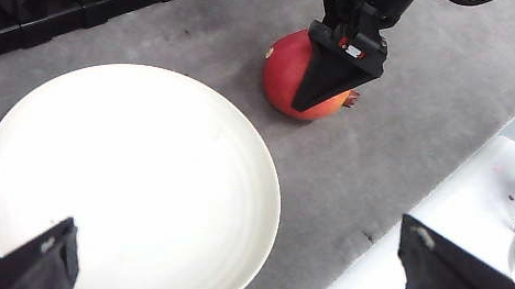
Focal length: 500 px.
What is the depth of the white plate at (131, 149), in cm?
35.0
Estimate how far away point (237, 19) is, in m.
0.525
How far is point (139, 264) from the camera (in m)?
0.333
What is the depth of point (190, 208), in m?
0.371
